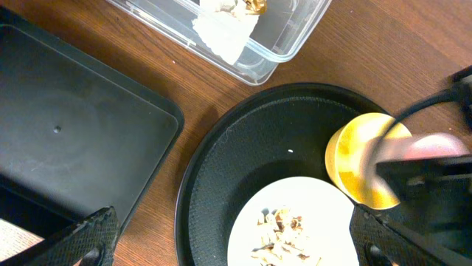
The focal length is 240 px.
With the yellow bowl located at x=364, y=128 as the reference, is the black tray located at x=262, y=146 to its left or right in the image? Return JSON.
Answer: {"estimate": "left"}
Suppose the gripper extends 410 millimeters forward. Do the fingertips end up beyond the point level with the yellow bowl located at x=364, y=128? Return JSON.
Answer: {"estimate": true}
